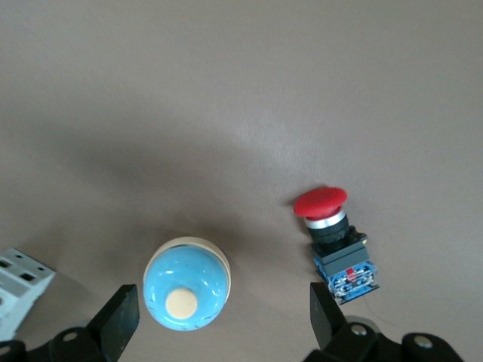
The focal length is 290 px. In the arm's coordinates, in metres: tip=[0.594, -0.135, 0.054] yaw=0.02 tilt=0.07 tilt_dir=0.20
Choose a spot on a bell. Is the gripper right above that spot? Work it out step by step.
Bell: pixel (186, 283)
Spot straight below the gripper: (223, 259)
Error right in the image ≈ -0.024 m
Error up in the image ≈ -0.008 m
Image right, in the arm's axes = (cos(yaw), sin(yaw)) = (cos(0.02), sin(0.02)) = (1.000, 0.020)
Image up, in the arm's axes = (-sin(yaw), cos(yaw)) = (-0.020, 1.000)
Move = error right × image right + error up × image up = -0.024 × (1.000, 0.020) + (-0.008) × (-0.020, 1.000) = (-0.024, -0.008) m
Target = tip + move = (0.594, -0.135) + (-0.024, -0.008) = (0.570, -0.143) m
Distance to move = √((-0.024)² + (-0.008)²) = 0.025 m
Lined up (within 0.02 m)? 0.025 ≥ 0.02, so no
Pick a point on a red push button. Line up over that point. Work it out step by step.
Red push button: pixel (332, 241)
Spot straight below the gripper: (223, 259)
Error right in the image ≈ 0.073 m
Error up in the image ≈ 0.016 m
Image right, in the arm's axes = (cos(yaw), sin(yaw)) = (cos(0.02), sin(0.02)) = (1.000, 0.020)
Image up, in the arm's axes = (-sin(yaw), cos(yaw)) = (-0.020, 1.000)
Move = error right × image right + error up × image up = 0.073 × (1.000, 0.020) + 0.016 × (-0.020, 1.000) = (0.073, 0.017) m
Target = tip + move = (0.594, -0.135) + (0.073, 0.017) = (0.667, -0.118) m
Distance to move = √(0.073² + 0.017²) = 0.075 m
Lined up before the move (within 0.02 m)? 0.075 ≥ 0.02, so no
